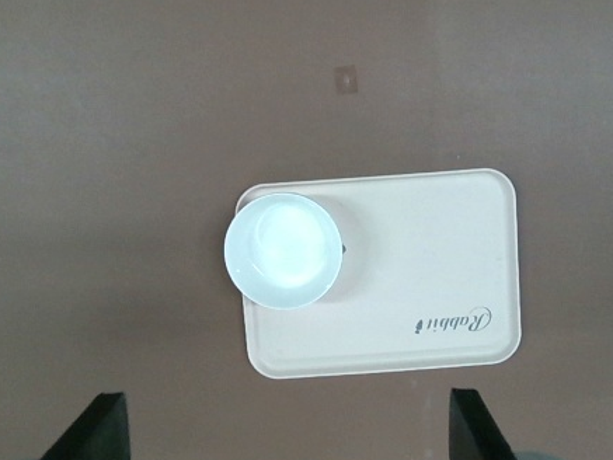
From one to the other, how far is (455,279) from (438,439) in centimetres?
18.8

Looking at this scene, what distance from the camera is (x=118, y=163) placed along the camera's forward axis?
0.600 m

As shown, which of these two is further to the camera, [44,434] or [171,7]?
[44,434]

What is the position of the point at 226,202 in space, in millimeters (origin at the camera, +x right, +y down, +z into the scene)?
(-88, -31, 602)

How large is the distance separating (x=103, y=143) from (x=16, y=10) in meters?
0.169

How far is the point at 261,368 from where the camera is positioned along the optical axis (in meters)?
0.627

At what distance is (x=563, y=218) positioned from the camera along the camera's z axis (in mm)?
592

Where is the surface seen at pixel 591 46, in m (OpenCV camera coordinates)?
(0.308, -0.198, 0.563)

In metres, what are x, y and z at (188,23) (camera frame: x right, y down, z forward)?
(-0.127, -0.222, 0.575)

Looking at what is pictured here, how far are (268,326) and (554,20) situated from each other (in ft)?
1.502

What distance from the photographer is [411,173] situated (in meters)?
0.589

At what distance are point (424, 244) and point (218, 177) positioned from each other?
0.239 meters

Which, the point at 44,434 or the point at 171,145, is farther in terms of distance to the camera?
the point at 44,434

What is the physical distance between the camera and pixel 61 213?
0.611 metres

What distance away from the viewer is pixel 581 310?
607 millimetres

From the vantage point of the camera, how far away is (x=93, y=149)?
23.58 inches

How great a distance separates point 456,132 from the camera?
22.92 inches

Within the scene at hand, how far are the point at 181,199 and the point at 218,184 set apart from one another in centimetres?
4.4

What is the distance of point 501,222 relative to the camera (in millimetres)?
592

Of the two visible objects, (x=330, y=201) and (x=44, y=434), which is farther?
(x=44, y=434)

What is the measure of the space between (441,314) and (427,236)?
9.0 centimetres
